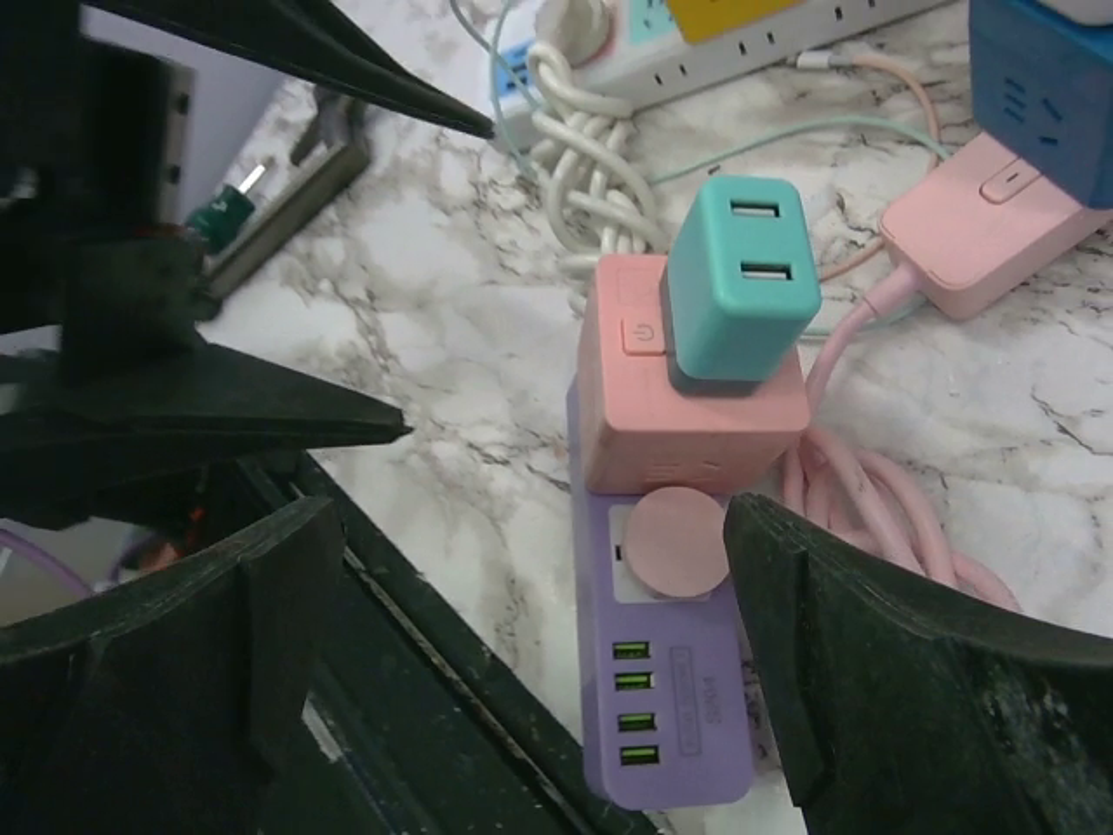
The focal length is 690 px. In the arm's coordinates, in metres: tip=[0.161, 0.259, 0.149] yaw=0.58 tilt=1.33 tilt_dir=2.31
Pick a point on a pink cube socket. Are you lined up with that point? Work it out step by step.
Pink cube socket: at (651, 435)
Spot straight below the gripper: (681, 572)
Error right in the image ≈ 0.009 m (measured parallel to the ground, though from here the point appears left of the landing spot)
Error up in the image ≈ 0.031 m
Image right, in the arm's axes = (cos(yaw), sin(yaw)) = (cos(0.58), sin(0.58)) = (0.836, 0.548)
Image up, in the arm's axes = (-sin(yaw), cos(yaw)) = (-0.548, 0.836)
Move = error right × image right + error up × image up = 0.009 × (0.836, 0.548) + 0.031 × (-0.548, 0.836) = (-0.009, 0.031) m
Target = tip + move = (0.161, 0.259) + (-0.009, 0.031) = (0.152, 0.290) m
Length of the move = √((-0.009)² + 0.031²) = 0.032 m
Lined up (within 0.02 m)? 0.032 ≥ 0.02, so no
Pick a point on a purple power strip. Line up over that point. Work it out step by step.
Purple power strip: at (666, 743)
Spot straight below the gripper: (681, 572)
Error right in the image ≈ -0.014 m
Error up in the image ≈ -0.049 m
Image right, in the arm's axes = (cos(yaw), sin(yaw)) = (cos(0.58), sin(0.58)) = (0.836, 0.548)
Image up, in the arm's axes = (-sin(yaw), cos(yaw)) = (-0.548, 0.836)
Move = error right × image right + error up × image up = -0.014 × (0.836, 0.548) + (-0.049) × (-0.548, 0.836) = (0.015, -0.049) m
Target = tip + move = (0.161, 0.259) + (0.015, -0.049) = (0.176, 0.210) m
Length of the move = √(0.015² + (-0.049)²) = 0.051 m
Lined up already (within 0.02 m)? 0.051 ≥ 0.02, so no
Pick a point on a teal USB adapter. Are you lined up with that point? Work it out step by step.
Teal USB adapter: at (739, 287)
Spot straight below the gripper: (681, 572)
Error right in the image ≈ 0.048 m
Error up in the image ≈ 0.046 m
Image right, in the arm's axes = (cos(yaw), sin(yaw)) = (cos(0.58), sin(0.58)) = (0.836, 0.548)
Image up, in the arm's axes = (-sin(yaw), cos(yaw)) = (-0.548, 0.836)
Move = error right × image right + error up × image up = 0.048 × (0.836, 0.548) + 0.046 × (-0.548, 0.836) = (0.015, 0.065) m
Target = tip + move = (0.161, 0.259) + (0.015, 0.065) = (0.176, 0.324) m
Length of the move = √(0.015² + 0.065²) = 0.067 m
Lined up (within 0.02 m)? 0.067 ≥ 0.02, so no
